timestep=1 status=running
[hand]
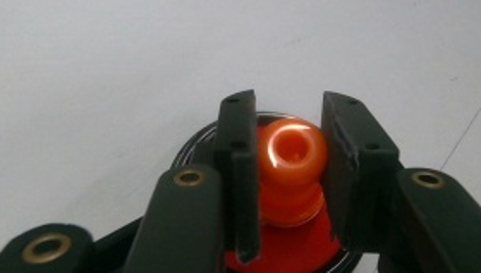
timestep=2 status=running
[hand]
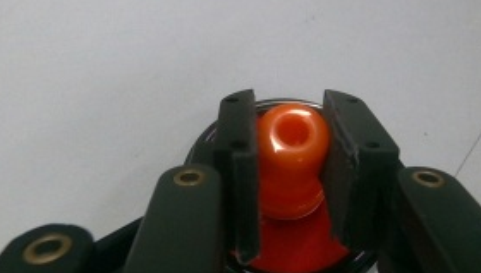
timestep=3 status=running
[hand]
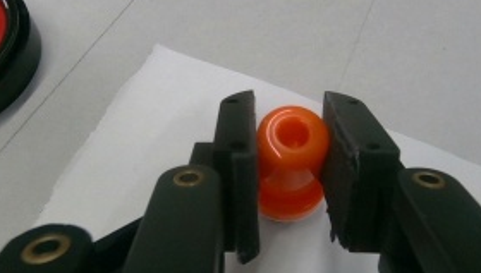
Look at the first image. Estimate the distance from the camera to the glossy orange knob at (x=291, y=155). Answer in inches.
Roughly 4 inches.
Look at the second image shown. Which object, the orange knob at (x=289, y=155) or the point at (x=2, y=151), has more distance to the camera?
It would be the point at (x=2, y=151).
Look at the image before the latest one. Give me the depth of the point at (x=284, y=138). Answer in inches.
About 4 inches.
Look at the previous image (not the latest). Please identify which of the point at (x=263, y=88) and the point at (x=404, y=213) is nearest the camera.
Pretty sure it's the point at (x=404, y=213).
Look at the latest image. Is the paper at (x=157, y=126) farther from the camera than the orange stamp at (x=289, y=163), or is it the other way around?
The paper is more distant.
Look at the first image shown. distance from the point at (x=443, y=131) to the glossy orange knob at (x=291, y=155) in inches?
~4 inches
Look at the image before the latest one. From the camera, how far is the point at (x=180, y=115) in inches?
That's 6 inches.
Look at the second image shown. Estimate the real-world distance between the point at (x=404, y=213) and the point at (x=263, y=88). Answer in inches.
Around 4 inches.
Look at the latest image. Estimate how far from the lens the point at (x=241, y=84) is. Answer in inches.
Roughly 6 inches.
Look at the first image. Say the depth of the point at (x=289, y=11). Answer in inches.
That's 7 inches.
